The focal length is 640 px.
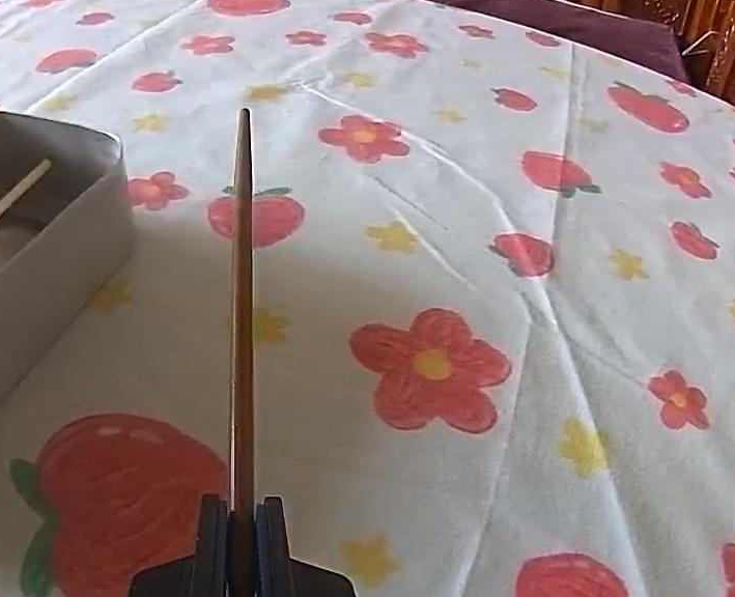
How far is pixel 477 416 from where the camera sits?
0.254m

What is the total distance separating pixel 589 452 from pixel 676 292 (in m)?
0.136

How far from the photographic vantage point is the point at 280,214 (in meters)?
0.330

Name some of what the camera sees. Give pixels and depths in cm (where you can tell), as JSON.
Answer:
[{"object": "brown chopstick", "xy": [241, 305]}, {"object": "white tablecloth", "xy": [554, 336], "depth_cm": 29.3}]

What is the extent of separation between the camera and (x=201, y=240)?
308 millimetres

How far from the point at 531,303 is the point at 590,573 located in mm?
136

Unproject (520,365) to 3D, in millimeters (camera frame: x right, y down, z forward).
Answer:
(69, 28, 277)

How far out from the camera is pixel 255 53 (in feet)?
1.562

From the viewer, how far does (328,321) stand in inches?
11.02

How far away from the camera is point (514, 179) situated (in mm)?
385

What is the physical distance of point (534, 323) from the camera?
0.973ft

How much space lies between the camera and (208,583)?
0.089m

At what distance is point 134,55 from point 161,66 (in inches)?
1.45

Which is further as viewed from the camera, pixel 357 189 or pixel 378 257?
pixel 357 189

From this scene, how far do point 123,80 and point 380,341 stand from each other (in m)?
0.298

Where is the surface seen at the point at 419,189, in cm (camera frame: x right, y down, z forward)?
(3.1, -6.2, 36.2)

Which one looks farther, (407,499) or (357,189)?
(357,189)
